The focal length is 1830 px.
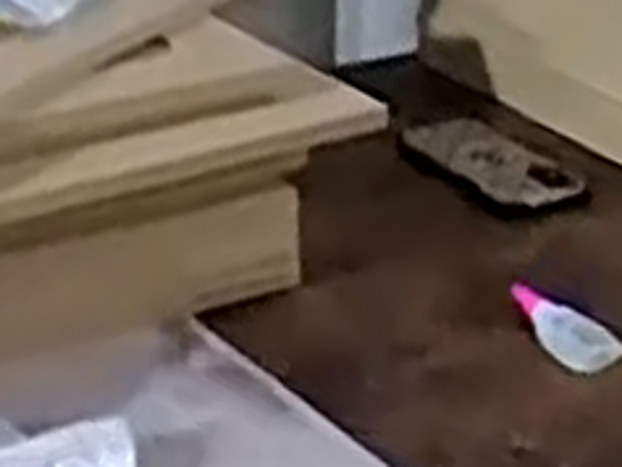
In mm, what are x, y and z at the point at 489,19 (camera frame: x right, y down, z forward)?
(146, -176, 1509)

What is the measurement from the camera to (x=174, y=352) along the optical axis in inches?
44.84

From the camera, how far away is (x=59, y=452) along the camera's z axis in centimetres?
101.5

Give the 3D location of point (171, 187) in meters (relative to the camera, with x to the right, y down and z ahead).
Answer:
(-0.089, -0.029, 1.219)

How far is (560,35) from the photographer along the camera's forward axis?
4.563ft

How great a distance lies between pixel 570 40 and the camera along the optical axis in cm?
138.0

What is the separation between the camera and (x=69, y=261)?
1228 millimetres

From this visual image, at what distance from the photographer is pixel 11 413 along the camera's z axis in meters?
1.091

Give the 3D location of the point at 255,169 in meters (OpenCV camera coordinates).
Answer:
(-0.036, -0.042, 1.236)

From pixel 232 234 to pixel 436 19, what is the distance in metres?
0.437

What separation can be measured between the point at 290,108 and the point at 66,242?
0.554ft

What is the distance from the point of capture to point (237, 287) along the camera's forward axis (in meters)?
1.267

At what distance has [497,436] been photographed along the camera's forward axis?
1062 millimetres

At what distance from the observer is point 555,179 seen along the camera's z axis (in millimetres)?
1418

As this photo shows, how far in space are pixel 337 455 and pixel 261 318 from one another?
216 millimetres
